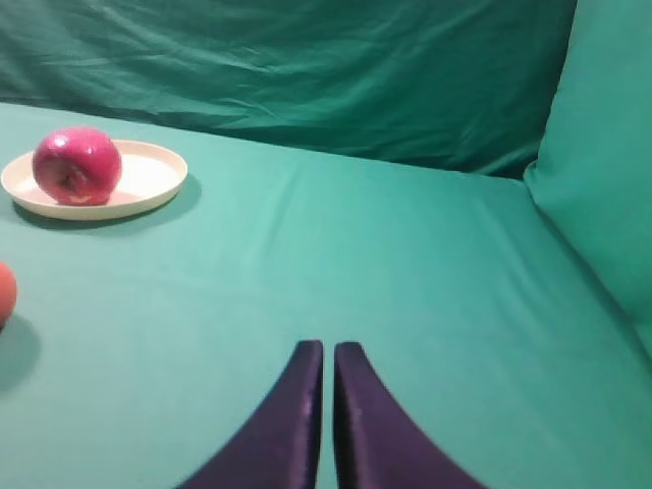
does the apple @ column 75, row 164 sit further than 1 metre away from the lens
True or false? False
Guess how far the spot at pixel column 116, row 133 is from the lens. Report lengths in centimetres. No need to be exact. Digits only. 76
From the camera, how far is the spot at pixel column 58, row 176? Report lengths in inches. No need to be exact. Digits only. 20
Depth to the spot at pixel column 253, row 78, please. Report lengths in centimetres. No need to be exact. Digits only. 78
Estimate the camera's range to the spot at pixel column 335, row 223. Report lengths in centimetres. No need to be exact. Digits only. 63
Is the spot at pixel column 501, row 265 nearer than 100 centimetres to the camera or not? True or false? True
